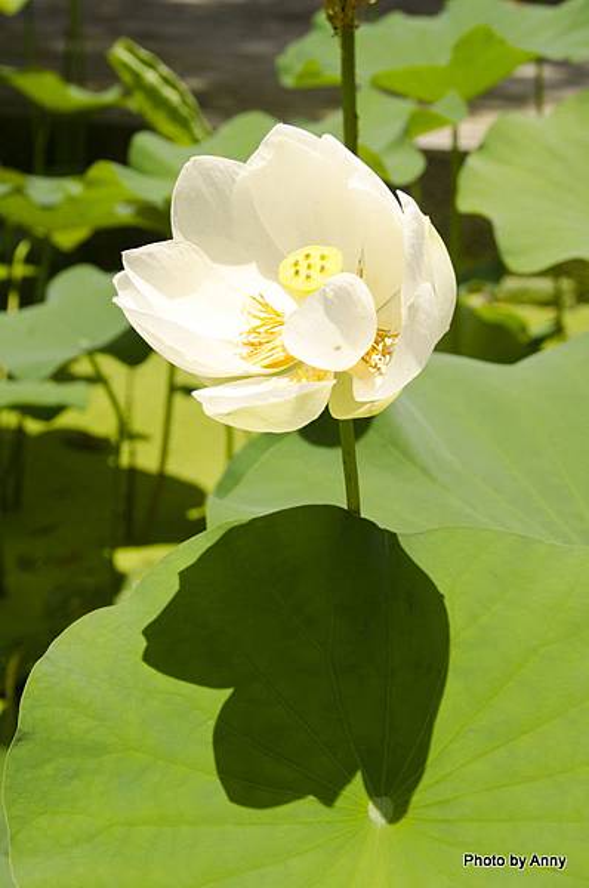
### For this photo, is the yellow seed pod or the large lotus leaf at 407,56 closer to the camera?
The yellow seed pod

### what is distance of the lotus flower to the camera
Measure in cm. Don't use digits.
Ninety-five centimetres

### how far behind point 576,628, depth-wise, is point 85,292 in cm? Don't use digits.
Ninety-one centimetres

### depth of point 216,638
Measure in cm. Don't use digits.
Ninety-nine centimetres

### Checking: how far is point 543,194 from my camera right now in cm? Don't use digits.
One hundred seventy centimetres

